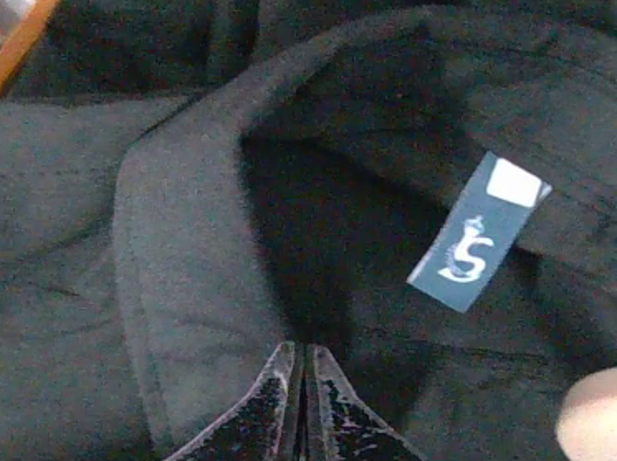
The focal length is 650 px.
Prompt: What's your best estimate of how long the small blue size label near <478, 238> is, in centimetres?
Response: 3.7 cm.

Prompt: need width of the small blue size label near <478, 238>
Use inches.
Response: 0.6 in.

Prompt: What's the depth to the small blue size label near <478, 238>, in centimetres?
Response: 15.4 cm.

